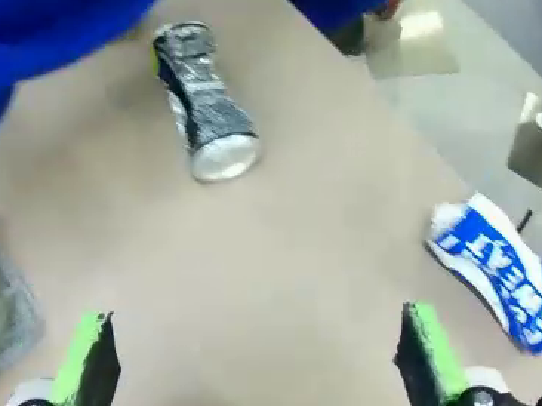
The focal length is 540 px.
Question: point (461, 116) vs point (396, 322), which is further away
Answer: point (461, 116)

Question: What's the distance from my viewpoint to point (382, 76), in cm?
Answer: about 144.0 centimeters

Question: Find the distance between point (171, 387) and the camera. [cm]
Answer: about 33.5 centimeters

